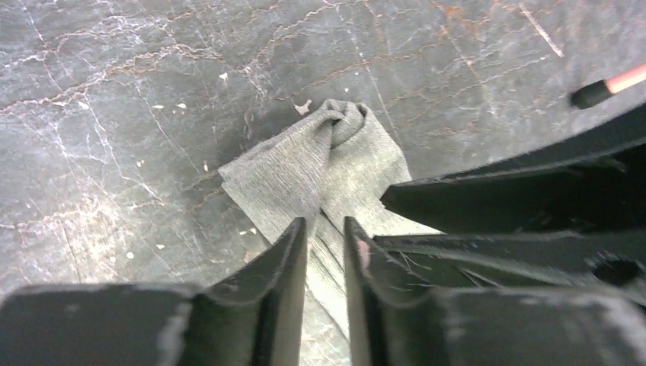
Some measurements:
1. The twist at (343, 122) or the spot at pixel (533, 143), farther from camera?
the spot at pixel (533, 143)
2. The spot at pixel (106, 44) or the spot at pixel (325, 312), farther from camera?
the spot at pixel (325, 312)
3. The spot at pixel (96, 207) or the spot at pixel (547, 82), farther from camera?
the spot at pixel (547, 82)
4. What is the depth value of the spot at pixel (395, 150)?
about 19 cm
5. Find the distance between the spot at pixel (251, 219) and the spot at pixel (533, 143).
about 25 cm
